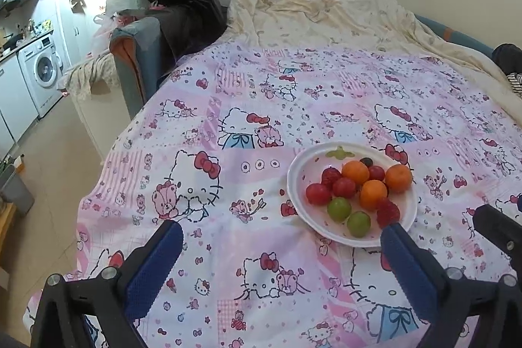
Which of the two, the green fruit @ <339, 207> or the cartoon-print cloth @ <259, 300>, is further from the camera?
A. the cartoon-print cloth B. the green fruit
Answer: B
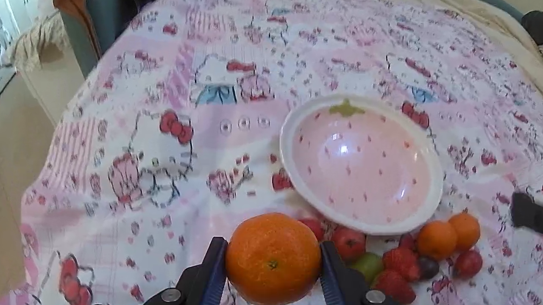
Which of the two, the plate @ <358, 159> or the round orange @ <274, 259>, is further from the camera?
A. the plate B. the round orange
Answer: A
